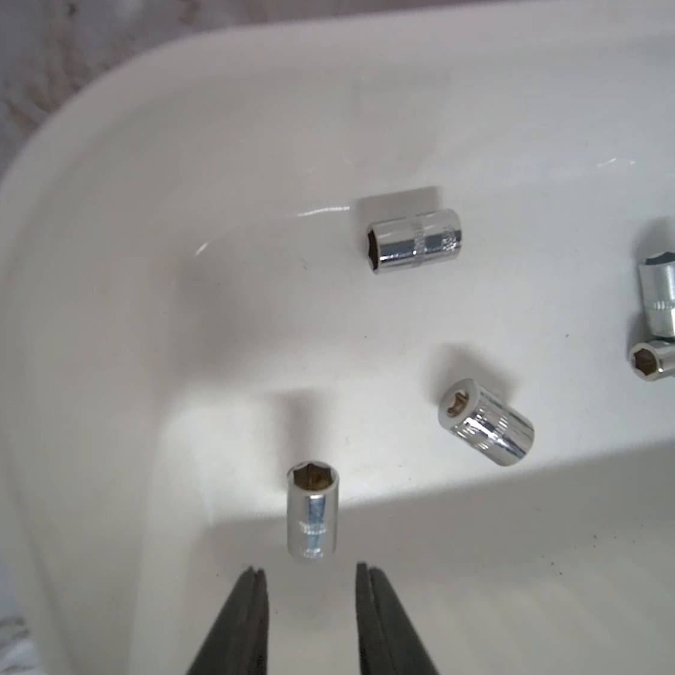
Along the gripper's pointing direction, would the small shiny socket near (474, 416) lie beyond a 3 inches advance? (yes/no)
no
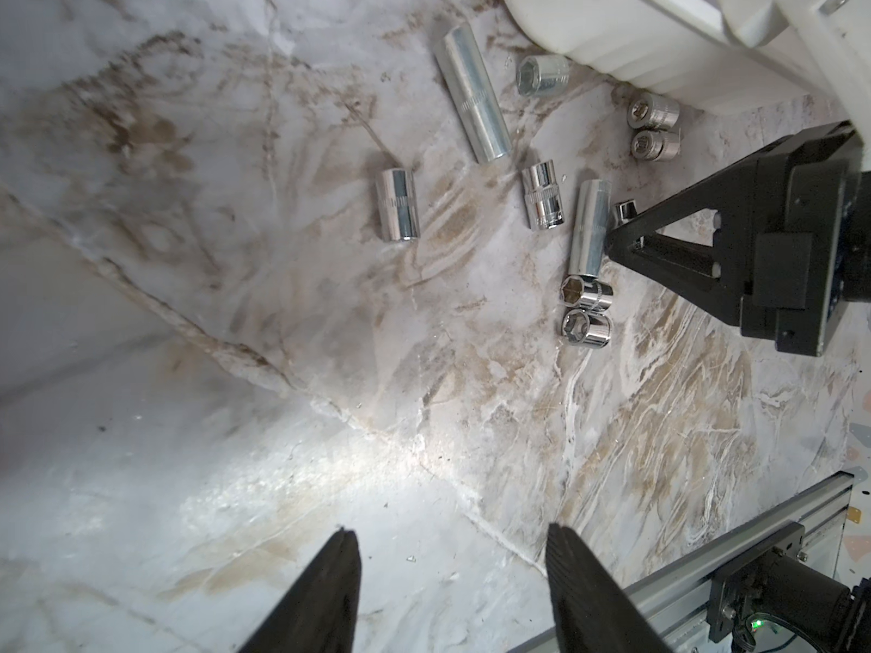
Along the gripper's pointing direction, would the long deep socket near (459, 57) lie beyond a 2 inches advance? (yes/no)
yes
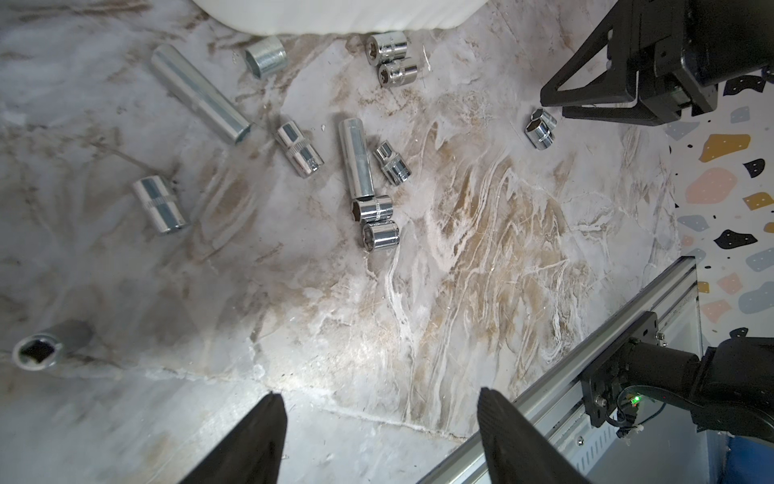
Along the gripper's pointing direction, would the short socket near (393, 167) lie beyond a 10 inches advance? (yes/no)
no
